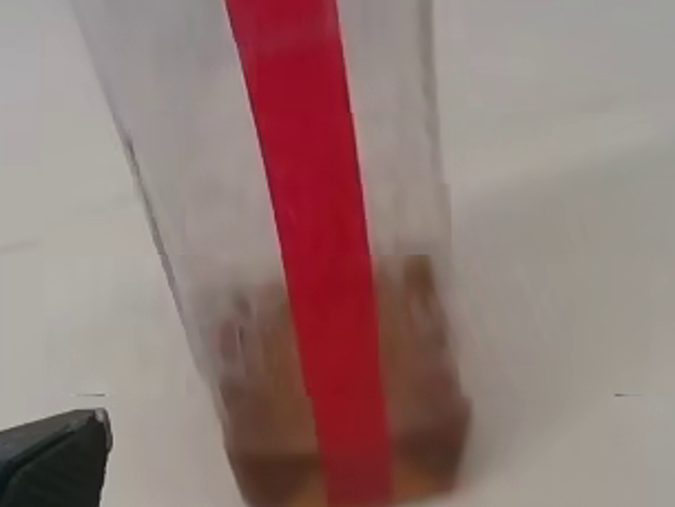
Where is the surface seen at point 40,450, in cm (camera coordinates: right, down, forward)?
(-2.8, 1.8, 8.0)

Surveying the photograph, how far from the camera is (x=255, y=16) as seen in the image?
113mm

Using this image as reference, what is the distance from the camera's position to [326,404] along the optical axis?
14.8cm

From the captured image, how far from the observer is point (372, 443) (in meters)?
0.15

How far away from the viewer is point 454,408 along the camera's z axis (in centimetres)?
16.6

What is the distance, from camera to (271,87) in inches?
4.62

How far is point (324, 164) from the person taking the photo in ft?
0.41

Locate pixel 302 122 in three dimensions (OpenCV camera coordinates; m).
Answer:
(-0.005, -0.017, 0.120)

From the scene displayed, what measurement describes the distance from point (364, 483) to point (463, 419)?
0.03m

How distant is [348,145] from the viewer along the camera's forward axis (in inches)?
4.82

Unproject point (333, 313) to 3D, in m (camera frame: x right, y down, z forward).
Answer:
(-0.001, 0.010, 0.138)

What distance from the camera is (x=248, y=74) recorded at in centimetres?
11.7

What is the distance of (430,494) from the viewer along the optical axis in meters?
0.16
